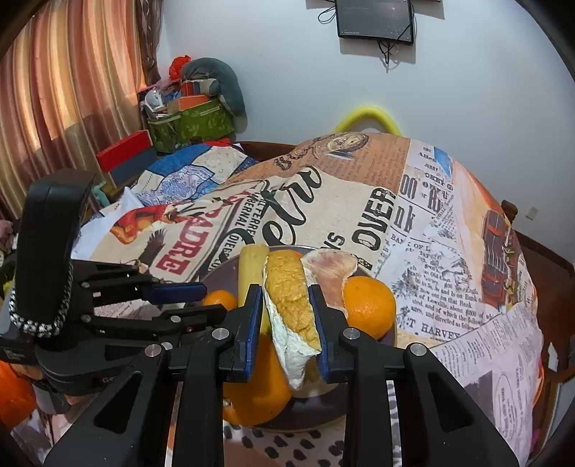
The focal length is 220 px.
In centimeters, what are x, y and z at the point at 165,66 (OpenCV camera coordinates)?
(-103.7, -154.3, 133.4)

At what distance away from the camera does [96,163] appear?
45.49 inches

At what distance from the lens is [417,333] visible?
16.7 cm

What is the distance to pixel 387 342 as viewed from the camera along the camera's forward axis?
6.15 inches

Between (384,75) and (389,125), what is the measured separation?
0.297 m

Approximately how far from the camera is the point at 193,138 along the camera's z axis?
1.020 metres

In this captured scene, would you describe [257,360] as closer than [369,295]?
Yes

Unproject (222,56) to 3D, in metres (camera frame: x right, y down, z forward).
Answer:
(-0.414, -1.301, 1.150)

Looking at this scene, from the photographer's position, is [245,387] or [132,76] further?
[132,76]

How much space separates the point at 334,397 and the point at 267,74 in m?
1.557

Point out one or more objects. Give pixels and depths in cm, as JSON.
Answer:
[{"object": "peeled pomelo segment", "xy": [329, 273], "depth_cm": 17.5}, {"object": "green bag", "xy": [187, 125], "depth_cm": 119.9}, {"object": "pomelo wedge", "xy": [291, 305], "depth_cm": 9.3}, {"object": "orange", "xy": [368, 301], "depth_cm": 15.2}]

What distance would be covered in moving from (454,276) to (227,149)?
0.898 metres

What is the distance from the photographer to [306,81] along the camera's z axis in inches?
42.46

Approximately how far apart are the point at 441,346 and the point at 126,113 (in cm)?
194.1

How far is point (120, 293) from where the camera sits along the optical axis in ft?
0.451

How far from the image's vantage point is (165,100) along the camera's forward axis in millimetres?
1276

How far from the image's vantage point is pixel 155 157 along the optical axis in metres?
0.917

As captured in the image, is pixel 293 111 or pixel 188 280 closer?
pixel 188 280
